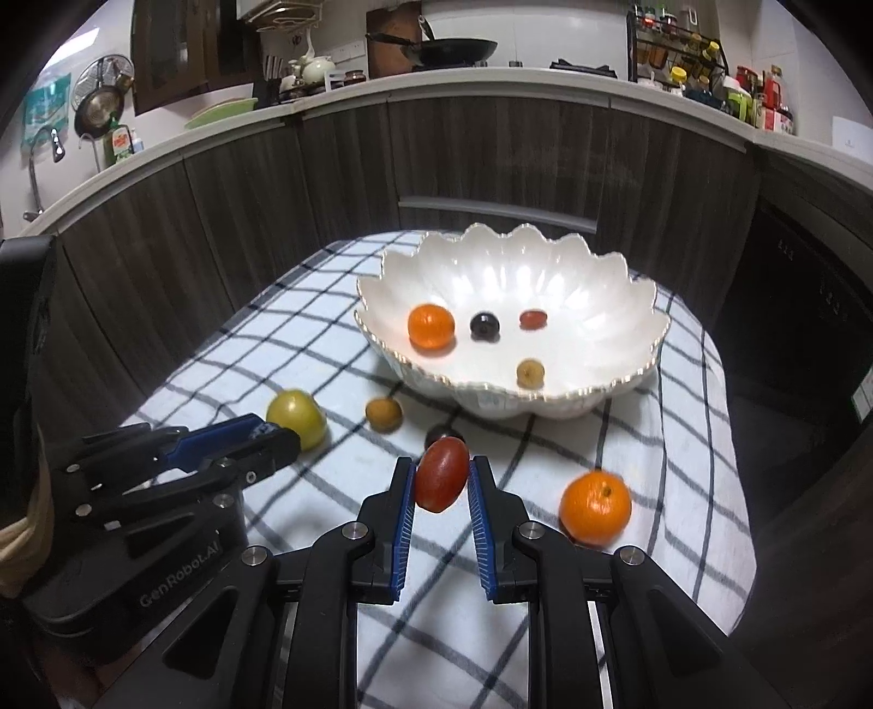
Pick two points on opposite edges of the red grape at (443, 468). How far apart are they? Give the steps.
Real size: about 2.9 cm
Endpoints: (429, 512), (454, 436)
Size in pixels = sqrt((454 - 429)^2 + (512 - 436)^2) = 80 px
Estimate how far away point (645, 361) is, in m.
0.216
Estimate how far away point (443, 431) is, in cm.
23.1
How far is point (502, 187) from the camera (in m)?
0.775
